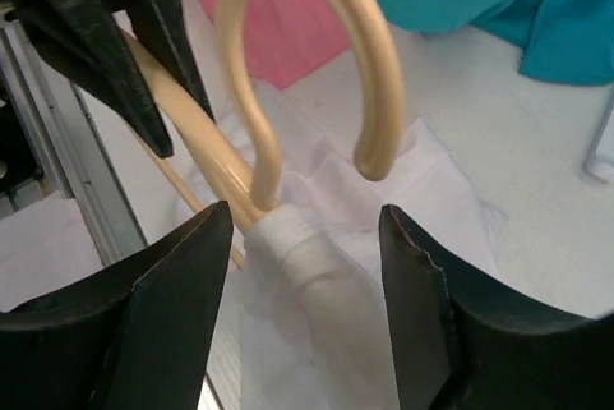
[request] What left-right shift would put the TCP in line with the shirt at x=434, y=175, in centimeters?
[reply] The left/right displacement of the shirt at x=434, y=175 relative to the tool tip is 10.0 centimeters to the right.
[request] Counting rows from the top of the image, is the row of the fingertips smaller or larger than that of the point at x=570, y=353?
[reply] The row number is smaller for the fingertips.
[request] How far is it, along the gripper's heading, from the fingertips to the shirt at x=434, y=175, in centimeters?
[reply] The approach depth from the fingertips to the shirt at x=434, y=175 is about 18.3 centimeters.
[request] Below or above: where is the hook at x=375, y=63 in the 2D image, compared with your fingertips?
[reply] The hook at x=375, y=63 appears above the fingertips in the 2D image.
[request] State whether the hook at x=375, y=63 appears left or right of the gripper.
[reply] Relative to the end effector, the hook at x=375, y=63 falls on the right.
